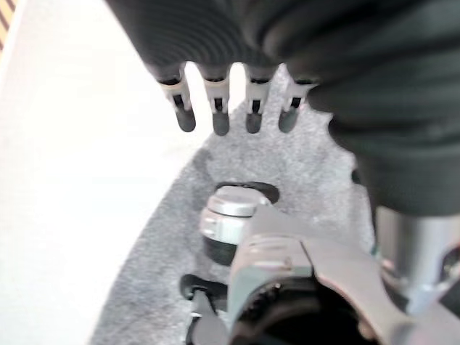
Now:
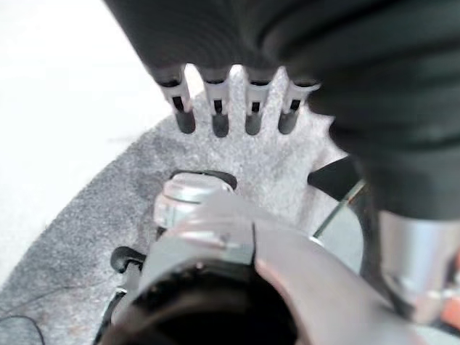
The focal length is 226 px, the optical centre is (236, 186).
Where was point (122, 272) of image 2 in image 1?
[190, 299]
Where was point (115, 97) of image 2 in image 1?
[153, 144]
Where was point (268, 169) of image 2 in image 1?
[306, 175]
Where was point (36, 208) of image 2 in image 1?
[111, 253]
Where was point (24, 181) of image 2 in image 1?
[97, 232]
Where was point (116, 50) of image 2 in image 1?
[146, 102]
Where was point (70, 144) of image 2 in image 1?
[126, 193]
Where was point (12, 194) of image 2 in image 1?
[90, 245]
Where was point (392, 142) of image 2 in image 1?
on the gripper
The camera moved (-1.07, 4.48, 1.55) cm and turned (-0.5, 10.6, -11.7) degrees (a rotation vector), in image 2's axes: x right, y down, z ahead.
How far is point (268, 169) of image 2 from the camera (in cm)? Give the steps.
Same point in image 1: (306, 175)
Lens distortion: small
With the camera's turn undone = (306, 175) rotated by (0.5, -10.6, 11.7) degrees = (263, 183)
Disparity in y = 183 - 169 = 14 px
Pixels from centre = 183 - 186 = -3 px
Depth = (focal length · move down - pixels from centre · move ahead) / disparity = (226 · 4.48 - (-3) · 1.55) / 14 = (1012.48 - (-4.65)) / 14 = 1017.13 / 14 = 72.7 cm
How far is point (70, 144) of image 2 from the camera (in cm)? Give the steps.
Same point in image 1: (126, 193)
Lens distortion: small
With the camera's turn undone = (126, 193) rotated by (0.5, -10.6, 11.7) degrees = (70, 162)
Disparity in y = 162 - 144 = 18 px
Pixels from centre = 162 - 186 = -24 px
Depth = (focal length · move down - pixels from centre · move ahead) / disparity = (226 · 4.48 - (-24) · 1.55) / 18 = (1012.48 - (-37.2)) / 18 = 1049.68 / 18 = 58.3 cm
